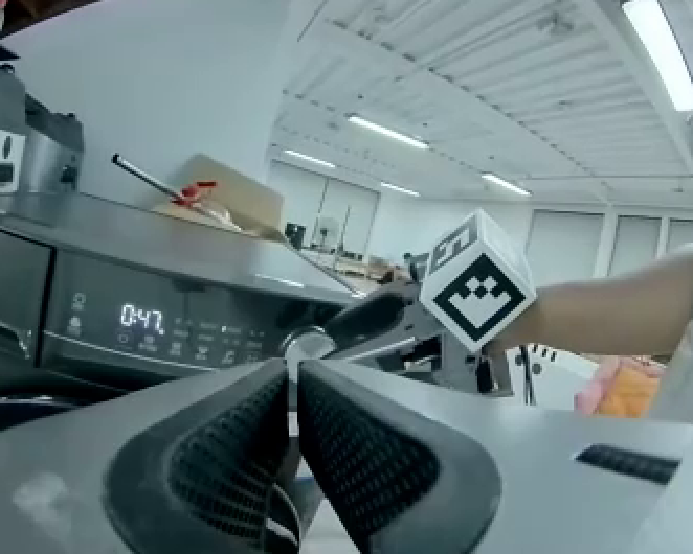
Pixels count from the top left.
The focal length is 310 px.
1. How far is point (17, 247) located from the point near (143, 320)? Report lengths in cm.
About 14.6 cm
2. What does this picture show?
It shows a close view past two dark gripper fingers toward a washing-machine-like appliance with a lit control panel, in a bright white room.
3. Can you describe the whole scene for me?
Two dark gripper fingers with textured inner pads reach forward near a dark appliance that has a glowing panel. A person's arm comes in from the right, beside a cube with black-and-white marker patterns. Behind them is a large white room with a ribbed ceiling and windows or panels along the far wall.
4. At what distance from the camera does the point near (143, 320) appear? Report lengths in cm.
About 27.3 cm
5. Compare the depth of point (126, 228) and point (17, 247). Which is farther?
Point (126, 228)
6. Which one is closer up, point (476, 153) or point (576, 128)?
Point (576, 128)
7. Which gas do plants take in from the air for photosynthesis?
Plants take in carbon dioxide for photosynthesis.
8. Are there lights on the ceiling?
Yes, several long lights are lit on the ceiling.
